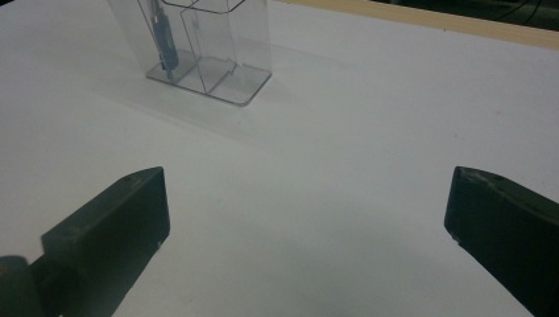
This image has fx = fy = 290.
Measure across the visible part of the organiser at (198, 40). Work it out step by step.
Real size ~ 13.1 cm
Opposite edges: (135, 52), (269, 52)
Apparent size = 269 - 135 = 134 px
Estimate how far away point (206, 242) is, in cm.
18.4
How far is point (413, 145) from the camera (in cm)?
22.5
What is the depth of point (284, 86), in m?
0.28
